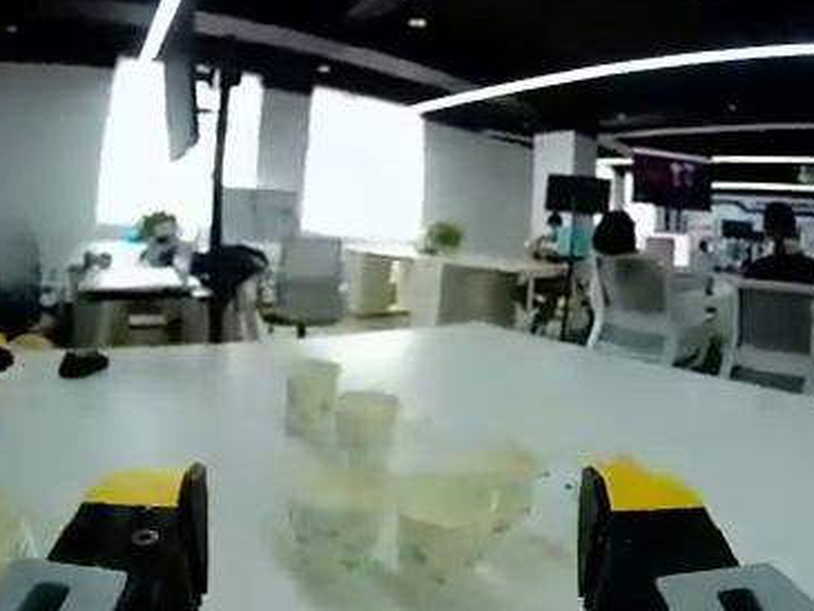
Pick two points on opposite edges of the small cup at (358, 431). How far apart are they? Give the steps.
Physical span ≈ 5.8 cm
Endpoints: (335, 431), (395, 431)
Span in pixels = 395 − 335 = 60 px
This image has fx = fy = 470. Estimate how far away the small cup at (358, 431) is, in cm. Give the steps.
Depth = focal length × physical span ÷ span in pixels = 470 × 5.8 ÷ 60 = 45.4 cm
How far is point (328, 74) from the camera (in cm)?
543.6
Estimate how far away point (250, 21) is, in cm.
387.0
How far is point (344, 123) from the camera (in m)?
5.798
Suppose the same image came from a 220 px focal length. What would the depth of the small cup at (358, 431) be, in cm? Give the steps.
Depth = focal length × physical span ÷ span in pixels = 220 × 5.8 ÷ 60 = 21.3 cm
